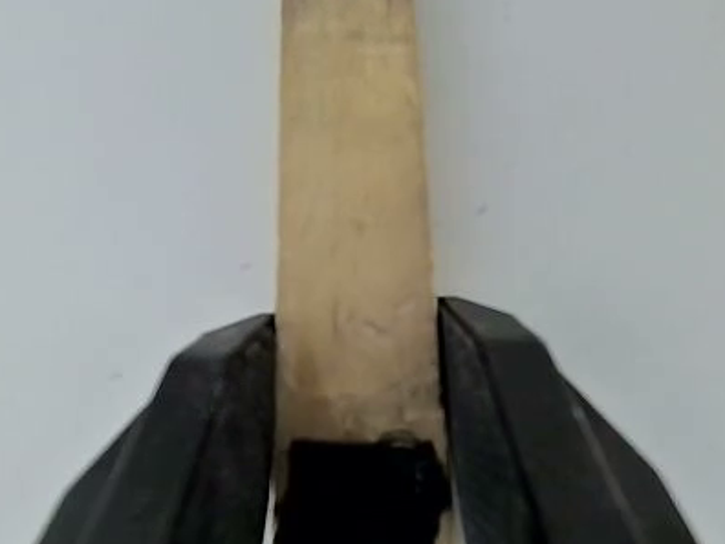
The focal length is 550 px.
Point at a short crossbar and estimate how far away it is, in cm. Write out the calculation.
Location: (346, 110)
Edge pixels: (278, 219), (428, 208)
Size in the image = √((428 − 278)² + (219 − 208)²) = 150 px
Actual size ≈ 2.6 cm
Depth = focal length × actual size / size in the image = 550 × 2.6 / 150 = 9.5 cm
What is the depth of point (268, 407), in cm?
8.6
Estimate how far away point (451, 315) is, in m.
0.085
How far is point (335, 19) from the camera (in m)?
0.110
